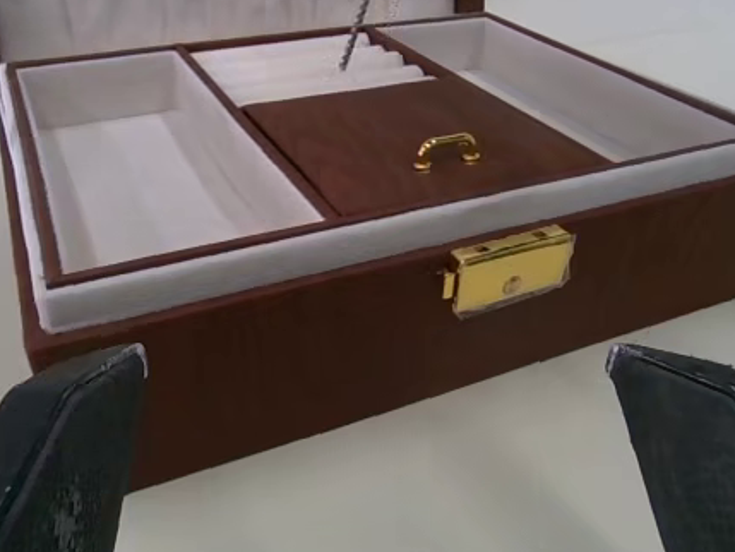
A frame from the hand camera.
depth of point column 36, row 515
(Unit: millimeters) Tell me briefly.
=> 61 mm or so.
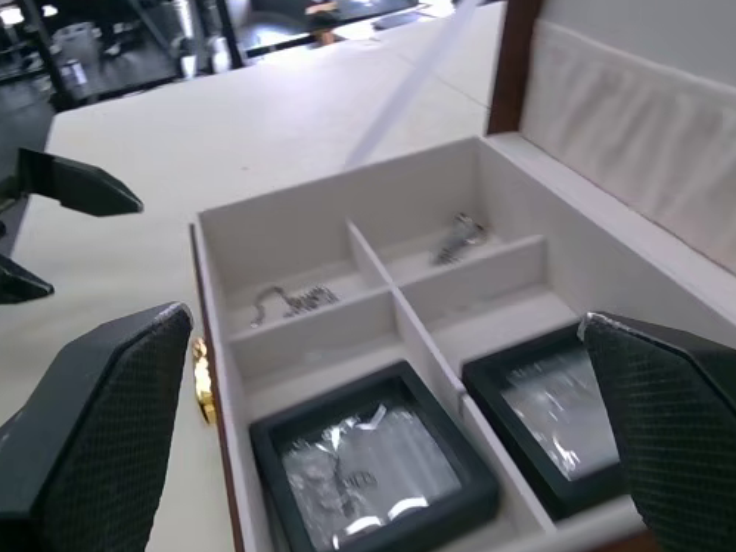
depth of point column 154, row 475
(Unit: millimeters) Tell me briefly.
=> 80 mm or so.
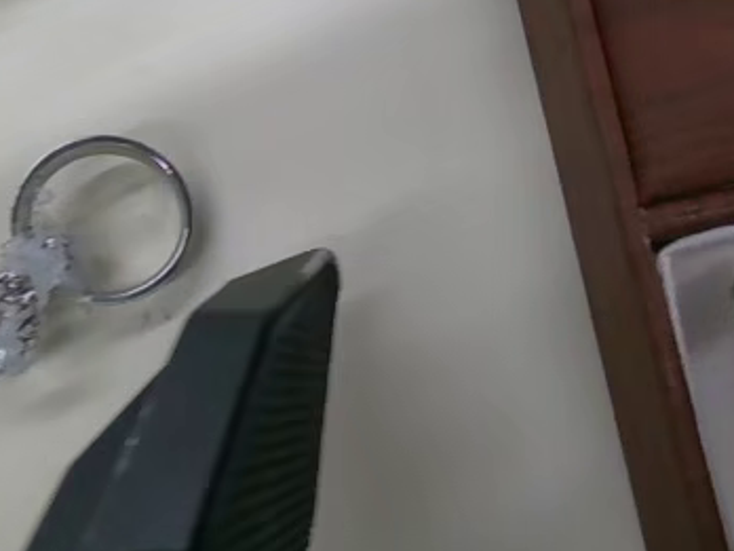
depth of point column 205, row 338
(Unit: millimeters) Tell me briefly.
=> 79 mm or so.
